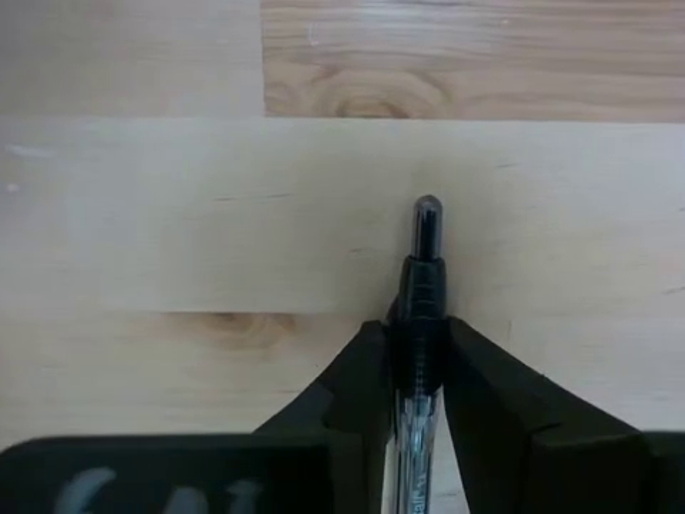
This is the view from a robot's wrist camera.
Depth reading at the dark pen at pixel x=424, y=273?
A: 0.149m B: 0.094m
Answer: B
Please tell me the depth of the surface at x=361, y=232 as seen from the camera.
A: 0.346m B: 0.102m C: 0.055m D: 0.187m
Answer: B
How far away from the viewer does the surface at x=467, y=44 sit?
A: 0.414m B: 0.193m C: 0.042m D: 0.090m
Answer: D
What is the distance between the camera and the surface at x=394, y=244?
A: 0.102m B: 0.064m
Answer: A
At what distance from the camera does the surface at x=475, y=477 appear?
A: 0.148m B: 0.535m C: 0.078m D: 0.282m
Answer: C
